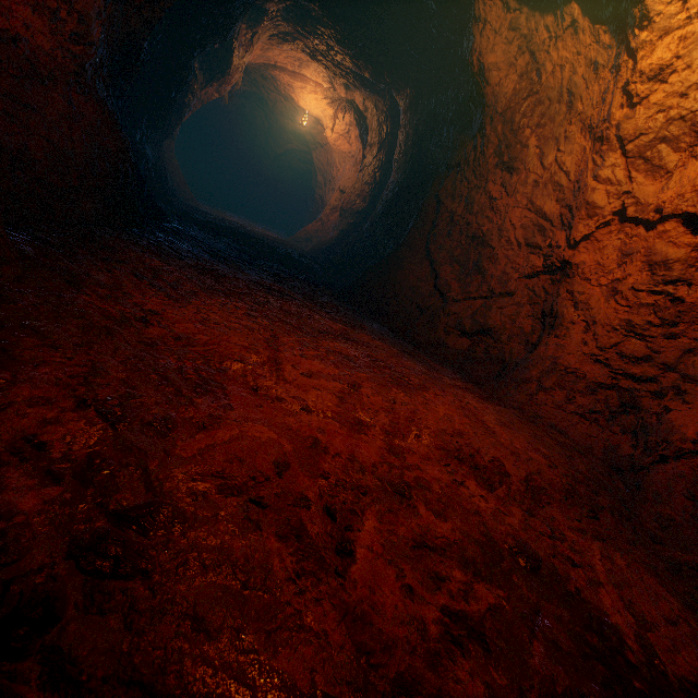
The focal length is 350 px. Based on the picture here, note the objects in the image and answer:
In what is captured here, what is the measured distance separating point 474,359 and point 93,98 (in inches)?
205

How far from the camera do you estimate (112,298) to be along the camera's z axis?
7.55 feet

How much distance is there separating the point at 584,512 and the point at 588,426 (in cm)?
148

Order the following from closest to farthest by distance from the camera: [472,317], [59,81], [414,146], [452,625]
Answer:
1. [452,625]
2. [59,81]
3. [472,317]
4. [414,146]

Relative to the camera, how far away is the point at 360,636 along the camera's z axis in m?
1.01

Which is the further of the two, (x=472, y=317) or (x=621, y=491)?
(x=472, y=317)

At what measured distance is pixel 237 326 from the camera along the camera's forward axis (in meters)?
2.81

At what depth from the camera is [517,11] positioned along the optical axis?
4.30m

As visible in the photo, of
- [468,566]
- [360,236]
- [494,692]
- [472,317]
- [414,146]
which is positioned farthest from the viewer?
[360,236]

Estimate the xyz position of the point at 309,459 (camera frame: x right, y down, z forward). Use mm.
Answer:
(-189, 525, 1655)

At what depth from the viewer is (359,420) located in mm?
2252

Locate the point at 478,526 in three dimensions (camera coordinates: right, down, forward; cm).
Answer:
(64, 88, 173)

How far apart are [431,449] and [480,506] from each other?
437 millimetres

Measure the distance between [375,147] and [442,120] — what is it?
3.27m

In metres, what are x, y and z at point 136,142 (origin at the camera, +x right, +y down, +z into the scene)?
(-3.81, -3.71, 6.26)

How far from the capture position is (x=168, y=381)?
68.6 inches

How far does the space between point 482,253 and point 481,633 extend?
199 inches

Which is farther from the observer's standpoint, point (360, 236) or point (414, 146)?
point (360, 236)

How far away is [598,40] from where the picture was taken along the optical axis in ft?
11.9

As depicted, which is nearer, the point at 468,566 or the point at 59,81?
the point at 468,566

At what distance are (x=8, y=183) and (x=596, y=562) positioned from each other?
14.7 ft

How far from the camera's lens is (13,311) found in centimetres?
167

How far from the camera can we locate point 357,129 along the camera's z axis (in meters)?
11.2
